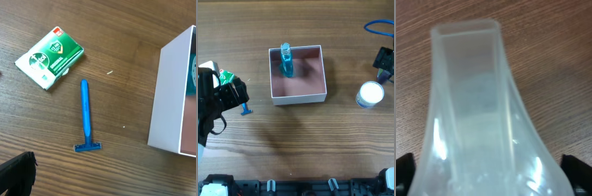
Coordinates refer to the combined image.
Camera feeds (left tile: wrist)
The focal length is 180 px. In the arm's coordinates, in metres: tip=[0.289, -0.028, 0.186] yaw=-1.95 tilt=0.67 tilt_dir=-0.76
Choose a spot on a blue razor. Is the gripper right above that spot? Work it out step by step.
Blue razor: pixel (87, 117)
Going straight down, the gripper lands at: (85, 138)
Error right in the image ≈ 0.002 m
Error up in the image ≈ 0.031 m
Image right, in the arm's axes = (cos(yaw), sin(yaw)) = (cos(-1.95), sin(-1.95)) = (-0.370, -0.929)
Image up, in the arm's axes = (-sin(yaw), cos(yaw)) = (0.929, -0.370)
Move = error right × image right + error up × image up = 0.002 × (-0.370, -0.929) + 0.031 × (0.929, -0.370) = (0.028, -0.013) m
New position = tip + move = (0.289, -0.028) + (0.028, -0.013) = (0.317, -0.041) m
Length of the move = √(0.028² + (-0.013)²) = 0.031 m
Lined up (within 0.02 m)? 0.031 ≥ 0.02, so no
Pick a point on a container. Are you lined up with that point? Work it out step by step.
Container: pixel (165, 103)
Going straight down, the gripper lands at: (85, 138)
Error right in the image ≈ 0.122 m
Error up in the image ≈ 0.056 m
Image right, in the arm's axes = (cos(yaw), sin(yaw)) = (cos(-1.95), sin(-1.95)) = (-0.370, -0.929)
Image up, in the arm's axes = (-sin(yaw), cos(yaw)) = (0.929, -0.370)
Move = error right × image right + error up × image up = 0.122 × (-0.370, -0.929) + 0.056 × (0.929, -0.370) = (0.007, -0.134) m
New position = tip + move = (0.289, -0.028) + (0.007, -0.134) = (0.296, -0.162) m
Length of the move = √(0.007² + (-0.134)²) = 0.134 m
Lined up (within 0.02 m)? 0.134 ≥ 0.02, so no
